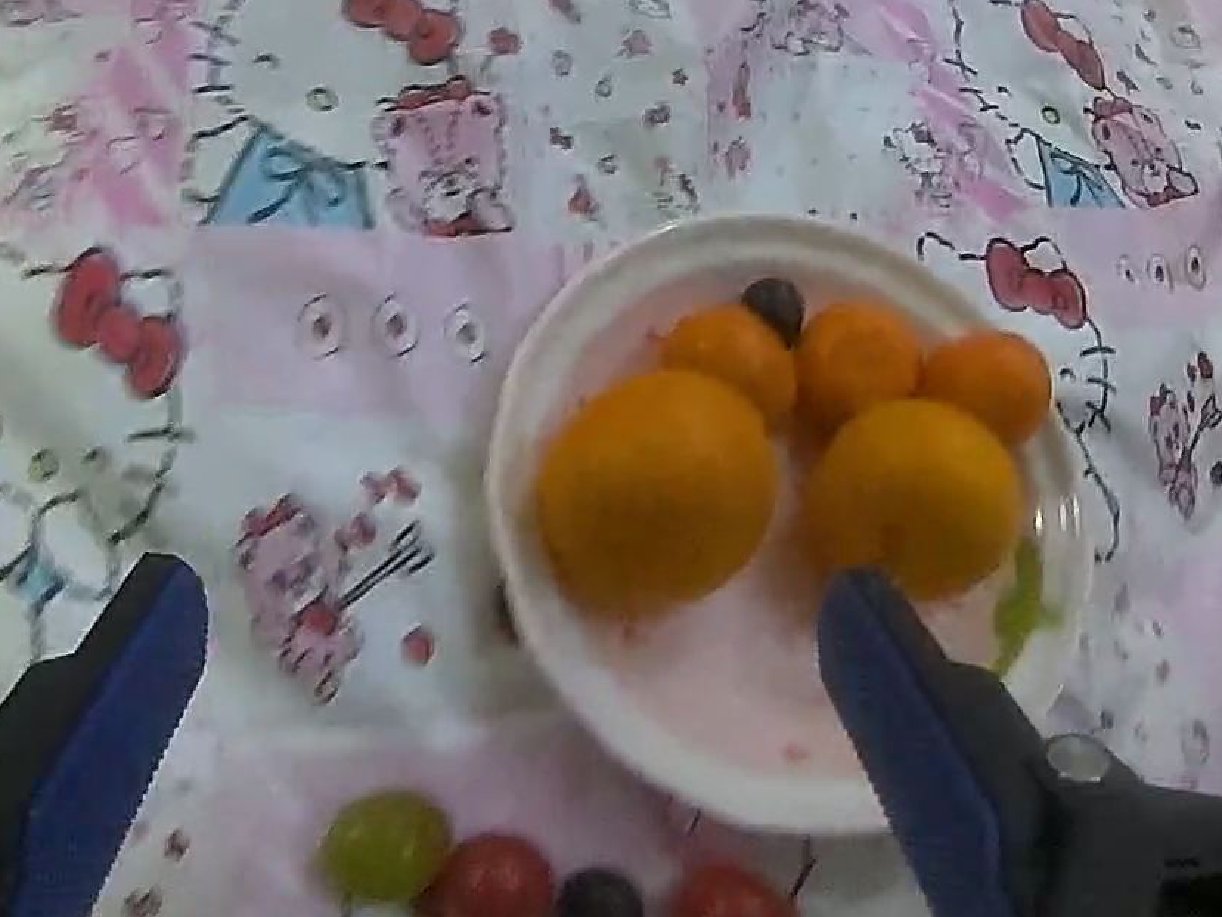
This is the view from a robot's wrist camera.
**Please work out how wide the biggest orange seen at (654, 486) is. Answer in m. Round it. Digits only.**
0.06

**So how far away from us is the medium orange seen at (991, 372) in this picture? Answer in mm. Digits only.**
253

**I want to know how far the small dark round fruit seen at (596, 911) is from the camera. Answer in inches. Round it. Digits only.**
8

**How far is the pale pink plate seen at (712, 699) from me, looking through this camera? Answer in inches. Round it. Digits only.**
9

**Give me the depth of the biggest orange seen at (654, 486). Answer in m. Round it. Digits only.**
0.21

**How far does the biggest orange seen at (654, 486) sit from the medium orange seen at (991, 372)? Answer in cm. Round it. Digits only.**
12

